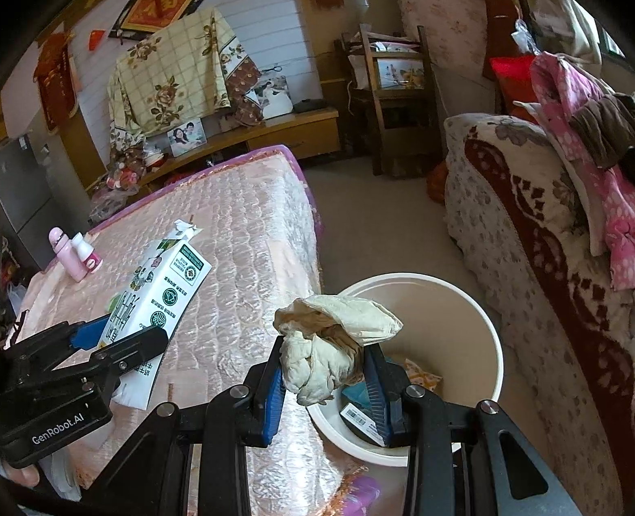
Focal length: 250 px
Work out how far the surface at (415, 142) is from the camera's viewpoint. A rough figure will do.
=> About 118 cm.
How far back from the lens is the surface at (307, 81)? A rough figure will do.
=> About 136 cm.
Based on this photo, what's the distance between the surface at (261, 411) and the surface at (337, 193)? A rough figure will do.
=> About 133 cm.
